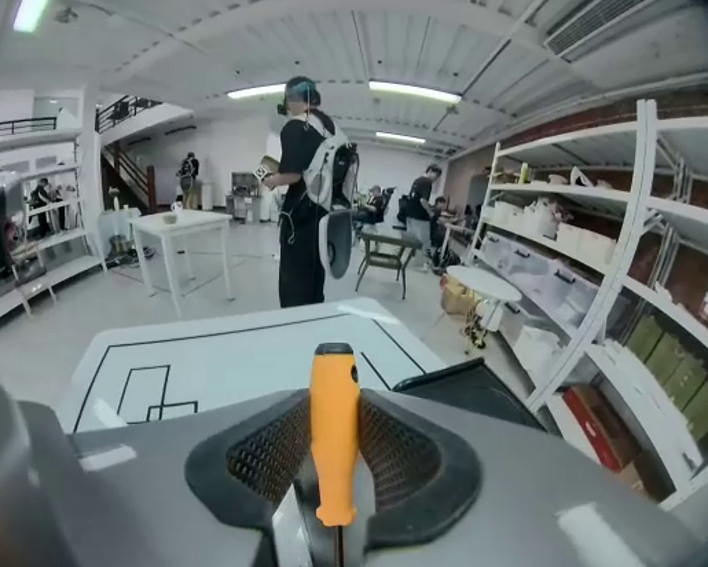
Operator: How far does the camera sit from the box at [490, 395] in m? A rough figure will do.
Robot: Close to 0.2 metres.
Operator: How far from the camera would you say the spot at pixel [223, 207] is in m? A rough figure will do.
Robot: Looks like 4.9 metres.
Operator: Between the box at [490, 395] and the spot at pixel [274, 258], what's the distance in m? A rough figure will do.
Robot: About 3.0 metres.
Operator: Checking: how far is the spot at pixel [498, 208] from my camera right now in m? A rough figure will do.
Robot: Roughly 2.1 metres from the viewpoint.
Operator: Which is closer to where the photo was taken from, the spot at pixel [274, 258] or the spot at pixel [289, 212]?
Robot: Closer: the spot at pixel [289, 212]
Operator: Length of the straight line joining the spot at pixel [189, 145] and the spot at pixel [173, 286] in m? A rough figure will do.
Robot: 5.7 metres
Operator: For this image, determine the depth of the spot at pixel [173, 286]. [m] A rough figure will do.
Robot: The camera is 1.2 metres from the spot at pixel [173, 286].
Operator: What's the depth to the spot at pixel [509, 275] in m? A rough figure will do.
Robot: Roughly 1.7 metres.
